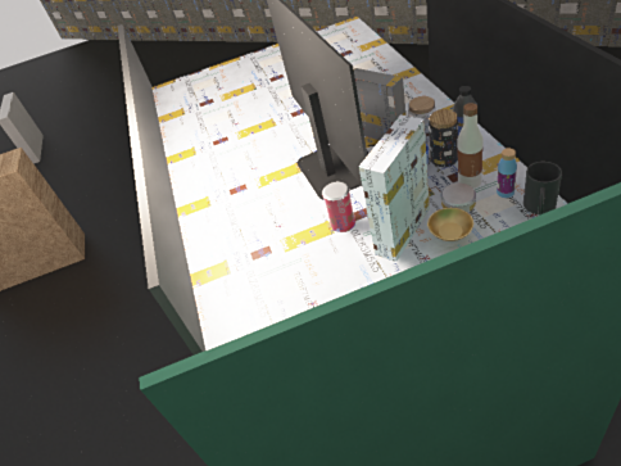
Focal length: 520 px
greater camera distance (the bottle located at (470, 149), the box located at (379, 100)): The box.
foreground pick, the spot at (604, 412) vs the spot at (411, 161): The spot at (411, 161).
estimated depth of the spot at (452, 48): 2.19 m.
